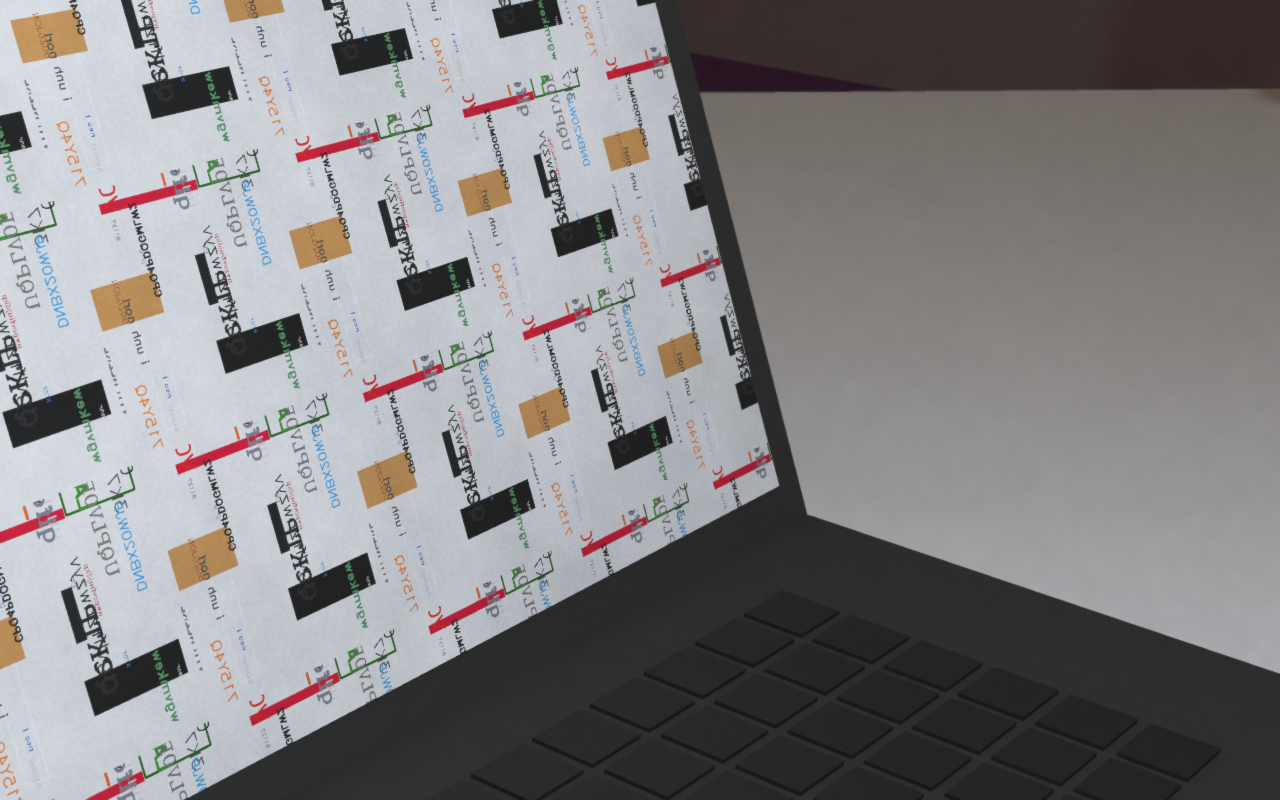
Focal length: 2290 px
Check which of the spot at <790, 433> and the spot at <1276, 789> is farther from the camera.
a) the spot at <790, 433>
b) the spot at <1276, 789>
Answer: a) the spot at <790, 433>
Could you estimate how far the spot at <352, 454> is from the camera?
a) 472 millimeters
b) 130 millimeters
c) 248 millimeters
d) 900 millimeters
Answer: a) 472 millimeters
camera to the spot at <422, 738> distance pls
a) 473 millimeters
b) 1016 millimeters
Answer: a) 473 millimeters
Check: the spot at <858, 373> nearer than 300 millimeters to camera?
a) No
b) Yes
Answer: a) No
